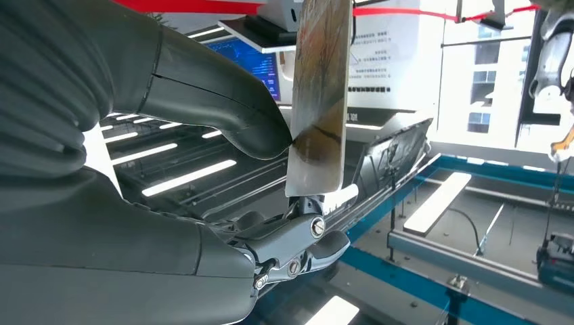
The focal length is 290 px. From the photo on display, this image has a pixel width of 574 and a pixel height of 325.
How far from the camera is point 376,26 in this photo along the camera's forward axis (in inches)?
217.53

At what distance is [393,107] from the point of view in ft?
18.699

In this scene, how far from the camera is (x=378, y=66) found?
18.687ft

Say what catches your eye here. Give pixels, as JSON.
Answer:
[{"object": "card", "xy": [318, 101]}]

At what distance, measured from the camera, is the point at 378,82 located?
579.5cm

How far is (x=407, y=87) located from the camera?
17.809ft

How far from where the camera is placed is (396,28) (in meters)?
5.273

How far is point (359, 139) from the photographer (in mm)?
6354
